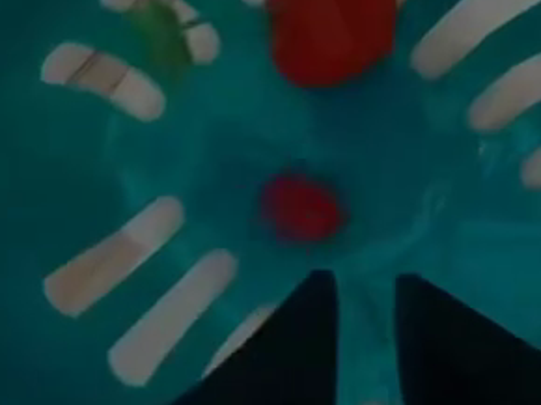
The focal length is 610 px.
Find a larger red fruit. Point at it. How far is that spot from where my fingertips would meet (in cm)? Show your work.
Where the fingertips would meet: pixel (366, 307), depth ~ 11.0 cm
Larger red fruit: pixel (332, 2), depth ~ 18.0 cm
Ahead = object depth - fingertip depth = 18.0 - 11.0 = 7.0 cm
Right of the fingertips ~ -0.3 cm
Down from the fingertips ~ -7.8 cm
Straight-line distance = sqrt(ahead**2 + right**2 + down**2) = sqrt(7.0**2 + (-0.3)**2 + (-7.8)**2) = 10.5 cm
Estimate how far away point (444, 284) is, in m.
0.210
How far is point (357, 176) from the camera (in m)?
0.206
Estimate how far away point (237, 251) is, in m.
0.211
